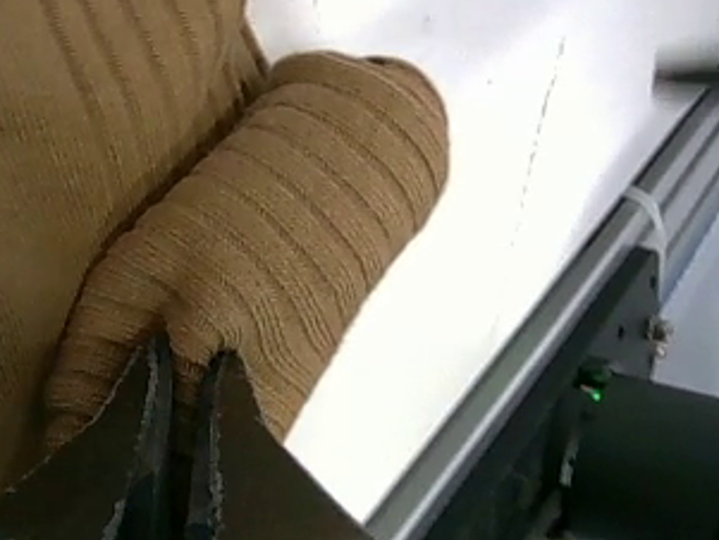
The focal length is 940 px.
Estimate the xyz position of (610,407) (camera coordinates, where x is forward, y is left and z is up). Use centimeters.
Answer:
(34.1, -8.6, -4.8)

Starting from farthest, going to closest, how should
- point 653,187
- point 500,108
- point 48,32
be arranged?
1. point 653,187
2. point 500,108
3. point 48,32

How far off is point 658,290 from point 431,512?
19.7cm

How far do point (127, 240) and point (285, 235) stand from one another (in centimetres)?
2.4

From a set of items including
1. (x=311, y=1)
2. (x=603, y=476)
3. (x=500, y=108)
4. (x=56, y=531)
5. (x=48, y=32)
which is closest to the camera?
(x=56, y=531)

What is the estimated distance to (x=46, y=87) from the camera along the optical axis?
0.417 feet

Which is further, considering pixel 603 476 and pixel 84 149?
pixel 603 476

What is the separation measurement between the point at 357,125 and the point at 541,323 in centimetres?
20.9

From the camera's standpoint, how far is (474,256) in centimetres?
28.7

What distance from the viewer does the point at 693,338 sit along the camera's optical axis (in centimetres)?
54.4

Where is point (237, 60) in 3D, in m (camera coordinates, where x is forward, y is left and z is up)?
(0.164, 0.022, 0.037)

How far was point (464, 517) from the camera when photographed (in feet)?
0.96

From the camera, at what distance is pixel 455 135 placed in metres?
0.26

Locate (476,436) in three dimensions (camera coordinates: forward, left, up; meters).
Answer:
(0.309, -0.037, -0.053)

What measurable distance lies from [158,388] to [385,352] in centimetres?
13.5

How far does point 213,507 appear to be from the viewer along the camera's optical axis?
83mm

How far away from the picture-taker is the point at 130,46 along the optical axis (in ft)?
0.46

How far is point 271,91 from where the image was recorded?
0.525ft

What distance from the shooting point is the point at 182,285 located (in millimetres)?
137

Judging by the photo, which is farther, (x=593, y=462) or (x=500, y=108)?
(x=593, y=462)

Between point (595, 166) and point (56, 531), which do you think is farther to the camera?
point (595, 166)

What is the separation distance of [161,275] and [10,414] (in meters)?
0.03

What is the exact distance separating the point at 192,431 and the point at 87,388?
35 mm
